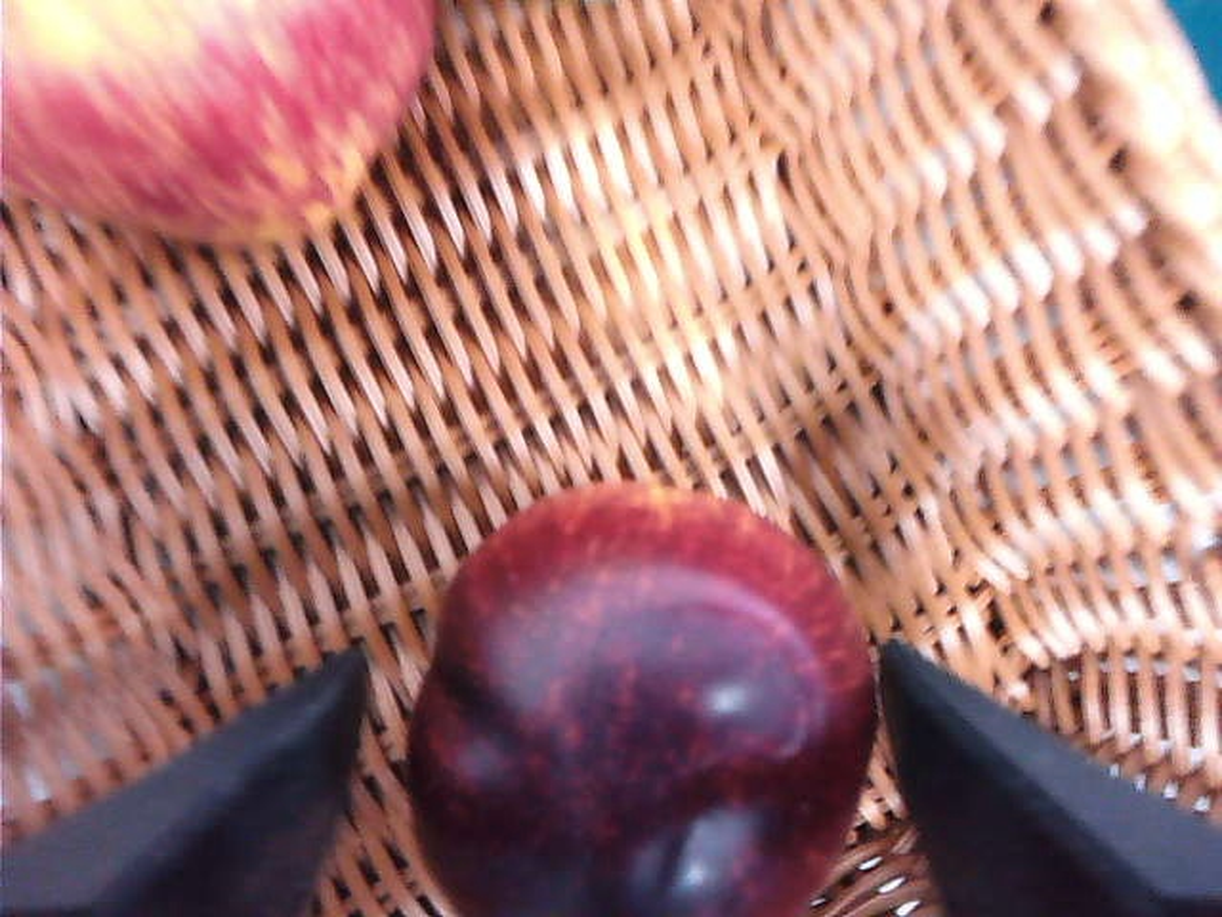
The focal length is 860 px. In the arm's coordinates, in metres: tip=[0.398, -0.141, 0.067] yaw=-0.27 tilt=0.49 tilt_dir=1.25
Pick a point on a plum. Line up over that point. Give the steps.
Plum: pixel (644, 703)
Spot straight below the gripper: (632, 668)
Gap right in the image ≈ 0.000 m
Gap up in the image ≈ -0.001 m
Image right, in the arm's axes = (cos(yaw), sin(yaw)) = (cos(-0.27), sin(-0.27)) = (0.964, -0.267)
Image up, in the arm's axes = (-sin(yaw), cos(yaw)) = (0.267, 0.964)
Move = gap right * image right + gap up * image up = 0.000 * (0.964, -0.267) + (-0.001) * (0.267, 0.964) = (0.000, -0.001) m
Goal = tip + move = (0.398, -0.141) + (0.000, -0.001) = (0.398, -0.142) m
Distance to move = sqrt(0.000^2 + (-0.001)^2) = 0.001 m
Lined up to begin with (within 0.02 m)? 0.001 < 0.02, so yes
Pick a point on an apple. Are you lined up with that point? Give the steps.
Apple: pixel (201, 107)
Spot straight below the gripper: (632, 668)
Gap right in the image ≈ -0.051 m
Gap up in the image ≈ 0.067 m
Image right, in the arm's axes = (cos(yaw), sin(yaw)) = (cos(-0.27), sin(-0.27)) = (0.964, -0.267)
Image up, in the arm's axes = (-sin(yaw), cos(yaw)) = (0.267, 0.964)
Move = gap right * image right + gap up * image up = -0.051 * (0.964, -0.267) + 0.067 * (0.267, 0.964) = (-0.031, 0.078) m
Goal = tip + move = (0.398, -0.141) + (-0.031, 0.078) = (0.367, -0.063) m
Distance to move = sqrt((-0.031)^2 + 0.078^2) = 0.084 m
Lined up (within 0.02 m)? 0.084 >= 0.02, so no
